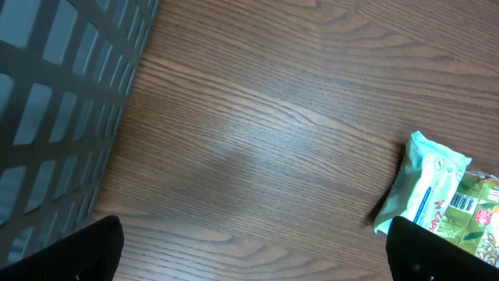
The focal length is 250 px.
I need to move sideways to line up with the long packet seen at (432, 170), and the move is 7.8 inches right.
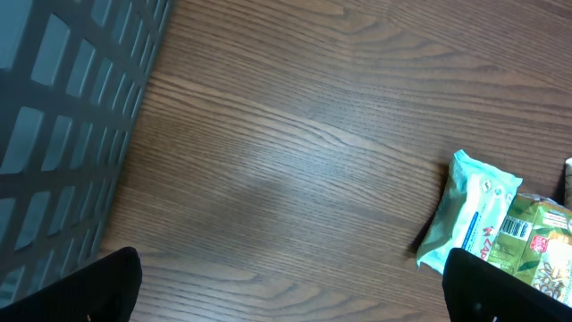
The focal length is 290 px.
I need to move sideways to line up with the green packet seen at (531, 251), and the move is 9.8 inches right.
